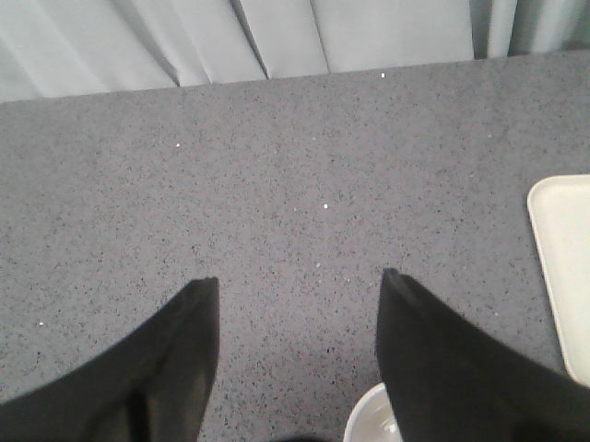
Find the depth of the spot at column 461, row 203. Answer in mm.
476 millimeters

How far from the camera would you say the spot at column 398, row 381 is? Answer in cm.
10.5 centimeters

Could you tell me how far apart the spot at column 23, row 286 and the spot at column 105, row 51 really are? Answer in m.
0.330 meters

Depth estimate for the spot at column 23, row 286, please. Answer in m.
0.527 meters

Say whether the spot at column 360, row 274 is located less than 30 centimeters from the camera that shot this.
No

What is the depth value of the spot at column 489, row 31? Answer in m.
0.570 meters

